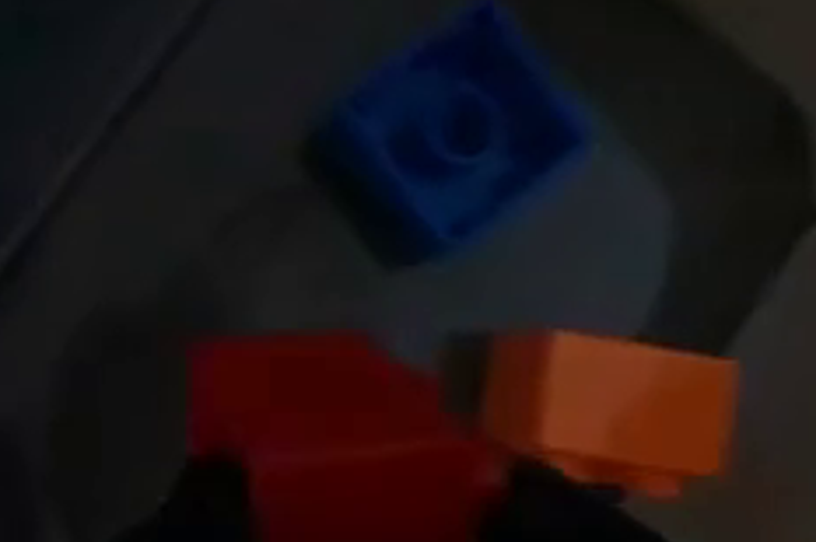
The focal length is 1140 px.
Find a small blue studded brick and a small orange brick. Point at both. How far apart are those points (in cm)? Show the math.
Small blue studded brick: pixel (453, 138), depth ≈ 18.9 cm
Small orange brick: pixel (607, 403), depth ≈ 17.9 cm
Difference across the image ≈ 4.9 cm
Depth difference = 18.9 - 17.9 = 1.0 cm
Distance = √(difference across the image² + depth difference²) = √(4.9² + 1.0²) = 5.0 cm
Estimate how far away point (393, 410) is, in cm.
10.6
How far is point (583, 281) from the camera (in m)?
0.22
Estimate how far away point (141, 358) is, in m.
0.21
